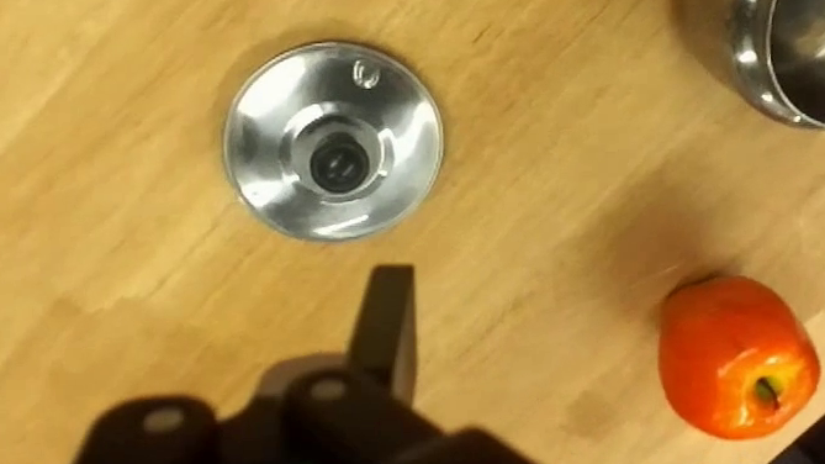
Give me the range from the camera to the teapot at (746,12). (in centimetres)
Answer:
35.4 centimetres
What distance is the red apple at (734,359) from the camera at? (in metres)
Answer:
0.420 metres
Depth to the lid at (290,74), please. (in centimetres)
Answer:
37.6 centimetres
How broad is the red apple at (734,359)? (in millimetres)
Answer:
73 millimetres
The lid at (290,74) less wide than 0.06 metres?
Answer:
No
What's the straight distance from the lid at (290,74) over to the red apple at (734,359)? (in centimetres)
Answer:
23.7 centimetres
